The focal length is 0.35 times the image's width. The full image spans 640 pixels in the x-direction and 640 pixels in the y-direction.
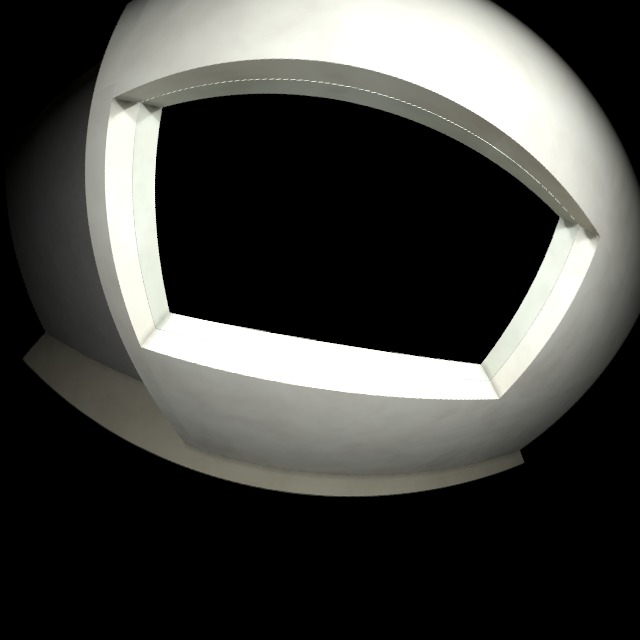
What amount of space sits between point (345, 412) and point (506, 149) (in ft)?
3.423

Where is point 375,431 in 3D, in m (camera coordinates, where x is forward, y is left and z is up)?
(0.931, -0.258, -0.519)

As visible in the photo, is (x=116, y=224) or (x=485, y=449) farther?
(x=485, y=449)

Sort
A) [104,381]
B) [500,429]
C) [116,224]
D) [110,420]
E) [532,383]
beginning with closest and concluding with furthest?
[116,224] < [532,383] < [500,429] < [110,420] < [104,381]

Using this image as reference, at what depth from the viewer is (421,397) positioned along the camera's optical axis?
0.770m

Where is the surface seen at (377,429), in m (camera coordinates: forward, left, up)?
(0.918, -0.264, -0.502)

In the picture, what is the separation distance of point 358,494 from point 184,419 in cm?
131.2

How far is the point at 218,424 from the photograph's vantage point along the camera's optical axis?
98.9cm

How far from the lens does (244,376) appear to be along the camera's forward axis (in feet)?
2.377

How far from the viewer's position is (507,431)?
1090 mm

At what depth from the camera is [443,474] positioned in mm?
1438

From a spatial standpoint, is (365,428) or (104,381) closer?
(365,428)

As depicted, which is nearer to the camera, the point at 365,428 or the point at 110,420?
the point at 365,428

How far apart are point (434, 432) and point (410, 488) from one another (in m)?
0.868

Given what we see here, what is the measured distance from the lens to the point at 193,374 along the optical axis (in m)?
0.747

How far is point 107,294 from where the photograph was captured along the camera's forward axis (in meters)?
0.552

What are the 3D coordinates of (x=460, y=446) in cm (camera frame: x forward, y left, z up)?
(114.0, -95.7, -86.1)

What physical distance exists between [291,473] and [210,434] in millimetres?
684

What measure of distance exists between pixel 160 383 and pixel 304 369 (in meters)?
0.691

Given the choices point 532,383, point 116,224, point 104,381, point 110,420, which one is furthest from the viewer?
point 104,381

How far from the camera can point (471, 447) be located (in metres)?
1.184

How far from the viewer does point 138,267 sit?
23.79 inches

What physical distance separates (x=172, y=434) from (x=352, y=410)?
1.518m
